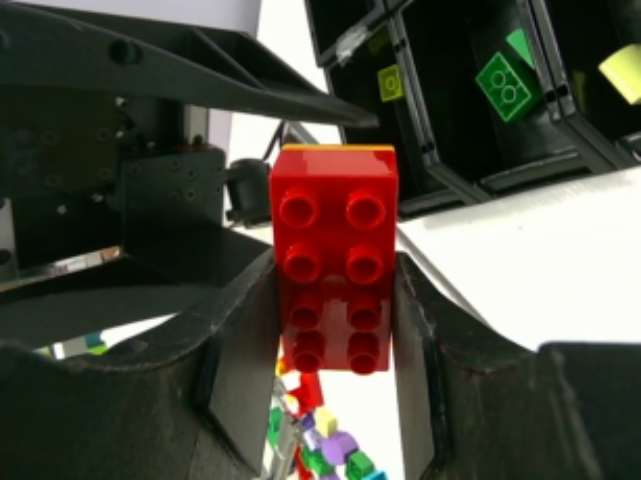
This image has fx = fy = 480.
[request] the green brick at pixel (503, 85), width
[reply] 1.5 inches
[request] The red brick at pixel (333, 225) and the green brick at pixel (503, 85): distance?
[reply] 12.0 inches
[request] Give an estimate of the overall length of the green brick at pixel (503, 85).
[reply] 2.1 inches
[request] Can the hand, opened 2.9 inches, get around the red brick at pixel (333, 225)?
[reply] Yes
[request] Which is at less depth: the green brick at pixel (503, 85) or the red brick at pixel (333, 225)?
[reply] The red brick
